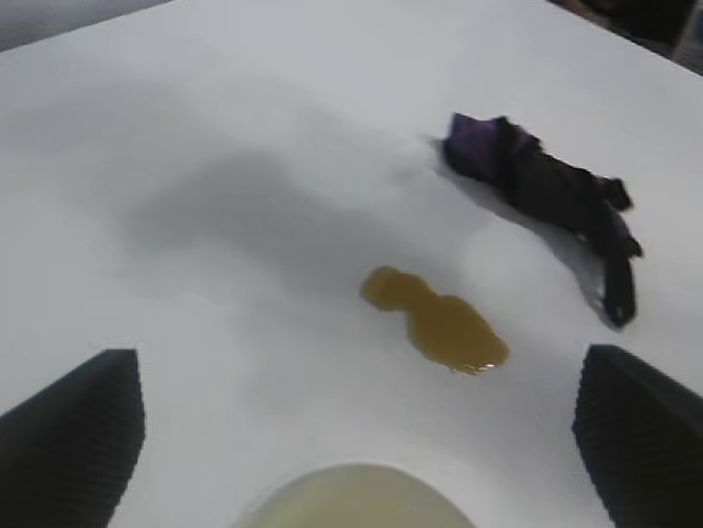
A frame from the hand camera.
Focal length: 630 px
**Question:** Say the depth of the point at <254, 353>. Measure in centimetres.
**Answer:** about 24.6cm

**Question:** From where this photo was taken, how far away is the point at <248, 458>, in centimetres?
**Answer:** about 21.6cm

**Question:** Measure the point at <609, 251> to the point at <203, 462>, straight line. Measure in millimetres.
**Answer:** about 217mm

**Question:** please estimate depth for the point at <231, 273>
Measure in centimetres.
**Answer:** about 27.3cm

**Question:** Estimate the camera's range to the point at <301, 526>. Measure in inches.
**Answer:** about 6.5in

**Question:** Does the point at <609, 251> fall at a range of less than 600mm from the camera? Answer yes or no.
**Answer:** yes

